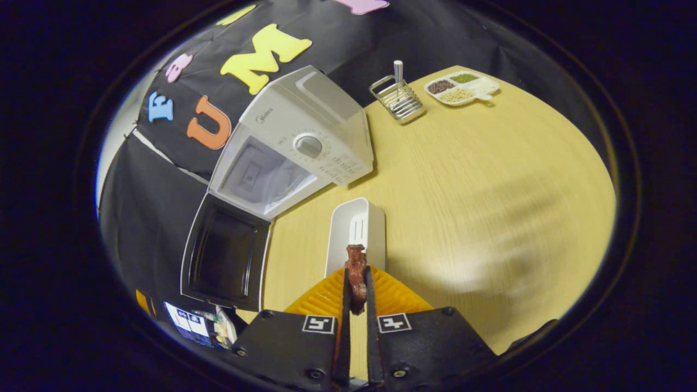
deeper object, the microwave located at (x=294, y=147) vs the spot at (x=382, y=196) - the spot at (x=382, y=196)
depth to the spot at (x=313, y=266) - 31.6 cm
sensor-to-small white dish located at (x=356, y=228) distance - 26.7 cm
